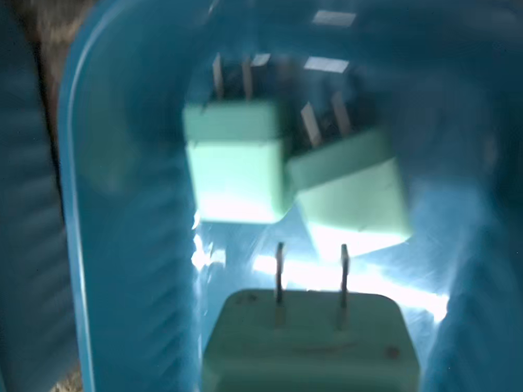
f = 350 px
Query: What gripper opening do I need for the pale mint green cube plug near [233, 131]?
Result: 4 cm.
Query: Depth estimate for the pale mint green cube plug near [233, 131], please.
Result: 14 cm.
